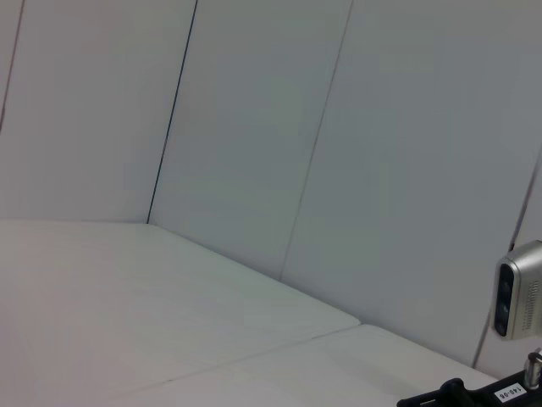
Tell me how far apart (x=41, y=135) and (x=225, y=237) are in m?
0.414

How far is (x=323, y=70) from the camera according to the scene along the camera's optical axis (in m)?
0.999

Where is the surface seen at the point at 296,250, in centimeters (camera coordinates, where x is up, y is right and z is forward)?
(-8.6, 6.1, 101.6)

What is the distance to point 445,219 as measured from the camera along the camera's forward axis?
847mm

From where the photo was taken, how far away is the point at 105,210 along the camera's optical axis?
44.37 inches

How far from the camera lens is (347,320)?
886 mm

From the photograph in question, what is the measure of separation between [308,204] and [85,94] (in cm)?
48.3

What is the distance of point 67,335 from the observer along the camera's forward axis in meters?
0.563

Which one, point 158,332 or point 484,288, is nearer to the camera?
point 158,332

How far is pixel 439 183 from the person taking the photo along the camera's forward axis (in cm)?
85.7

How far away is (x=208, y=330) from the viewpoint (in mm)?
679

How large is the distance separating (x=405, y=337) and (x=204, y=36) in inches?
29.79

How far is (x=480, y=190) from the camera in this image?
2.684ft

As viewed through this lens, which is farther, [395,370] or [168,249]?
[168,249]

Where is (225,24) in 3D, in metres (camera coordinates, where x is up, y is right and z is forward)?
(0.396, -0.087, 1.124)

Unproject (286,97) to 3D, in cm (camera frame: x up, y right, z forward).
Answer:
(22.2, 4.2, 104.2)

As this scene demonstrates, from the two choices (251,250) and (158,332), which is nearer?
(158,332)

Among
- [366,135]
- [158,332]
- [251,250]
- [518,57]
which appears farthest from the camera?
[251,250]

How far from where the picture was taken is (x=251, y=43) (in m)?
1.090

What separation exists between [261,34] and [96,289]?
63.4 centimetres

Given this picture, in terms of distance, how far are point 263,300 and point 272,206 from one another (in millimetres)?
244

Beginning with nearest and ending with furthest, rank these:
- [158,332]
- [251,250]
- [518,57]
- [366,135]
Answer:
[158,332] → [518,57] → [366,135] → [251,250]

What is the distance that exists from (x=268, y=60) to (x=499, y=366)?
70.3 cm
